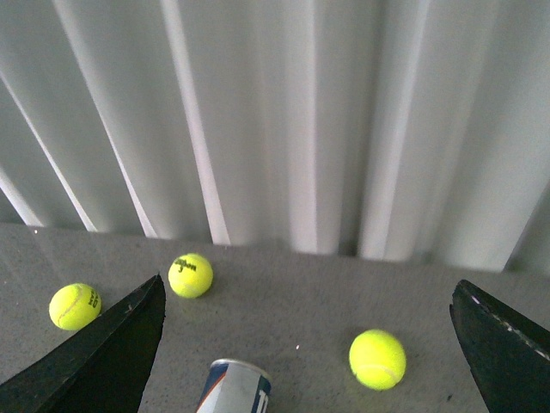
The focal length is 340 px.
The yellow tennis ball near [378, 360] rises 64 millimetres from the tabletop.
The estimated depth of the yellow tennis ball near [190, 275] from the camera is 528 millimetres.
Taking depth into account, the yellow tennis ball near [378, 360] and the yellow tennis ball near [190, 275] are 293 millimetres apart.
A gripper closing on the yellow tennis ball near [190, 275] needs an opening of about 65 millimetres.
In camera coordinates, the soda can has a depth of 364 millimetres.
